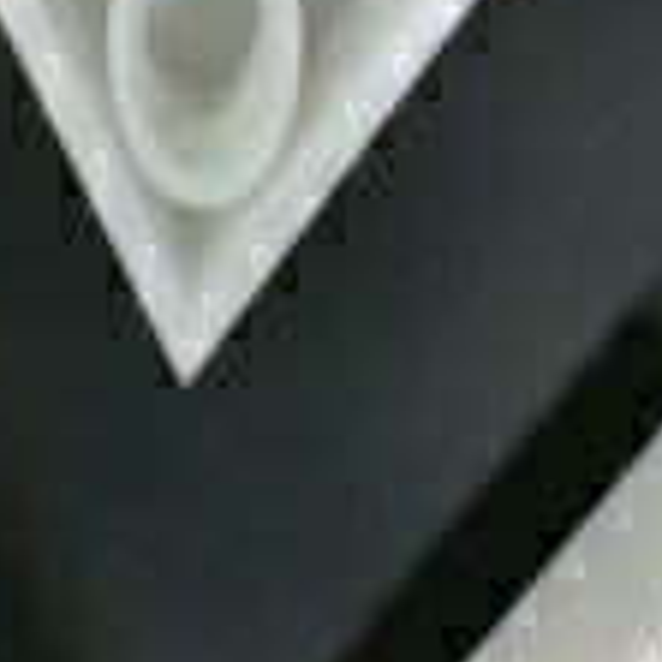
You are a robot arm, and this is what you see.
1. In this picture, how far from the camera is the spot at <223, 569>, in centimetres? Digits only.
20.6
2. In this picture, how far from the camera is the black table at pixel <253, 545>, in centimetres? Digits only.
20.6
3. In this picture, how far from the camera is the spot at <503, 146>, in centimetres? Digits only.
19.5
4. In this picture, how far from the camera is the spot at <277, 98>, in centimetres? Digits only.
15.7
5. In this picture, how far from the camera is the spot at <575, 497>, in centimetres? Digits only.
21.4
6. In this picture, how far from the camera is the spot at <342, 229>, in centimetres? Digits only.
19.4
